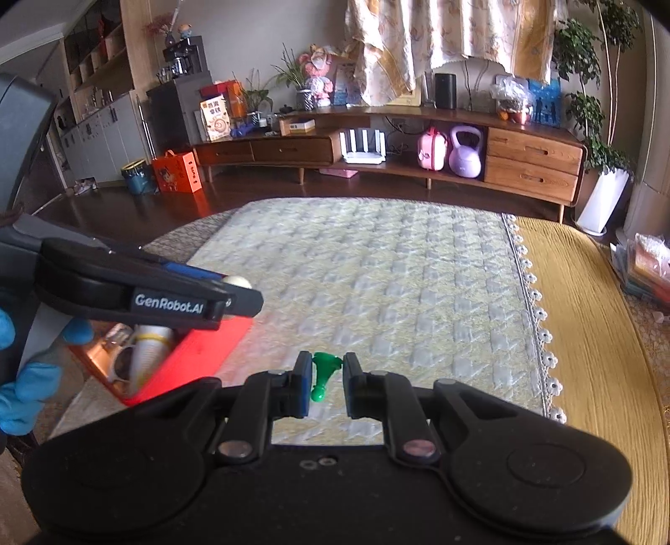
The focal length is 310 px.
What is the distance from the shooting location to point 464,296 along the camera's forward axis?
0.36 meters

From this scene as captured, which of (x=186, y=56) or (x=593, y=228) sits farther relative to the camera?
(x=186, y=56)

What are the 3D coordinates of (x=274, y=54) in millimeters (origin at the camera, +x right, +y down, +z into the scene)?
(-366, -1564, 1667)

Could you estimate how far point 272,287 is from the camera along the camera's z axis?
416 mm

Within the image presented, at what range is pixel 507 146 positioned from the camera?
1.20 metres

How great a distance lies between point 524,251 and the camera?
412mm

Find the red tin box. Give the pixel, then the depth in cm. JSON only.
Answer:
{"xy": [188, 356], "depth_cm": 27.4}

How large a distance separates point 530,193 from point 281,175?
160.0cm

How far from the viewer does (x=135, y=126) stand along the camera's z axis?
85.02 inches

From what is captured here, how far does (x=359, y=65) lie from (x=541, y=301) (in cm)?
165.4

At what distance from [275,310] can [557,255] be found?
43.6 cm

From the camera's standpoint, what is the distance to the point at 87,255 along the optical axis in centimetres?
9.0

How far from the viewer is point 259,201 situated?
0.61 metres

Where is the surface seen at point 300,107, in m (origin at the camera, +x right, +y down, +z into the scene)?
(-0.180, -1.125, 1.733)

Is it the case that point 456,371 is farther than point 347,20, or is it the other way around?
point 347,20

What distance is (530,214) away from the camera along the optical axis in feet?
4.41

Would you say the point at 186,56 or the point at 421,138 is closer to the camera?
the point at 421,138

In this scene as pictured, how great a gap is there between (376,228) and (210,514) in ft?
1.61
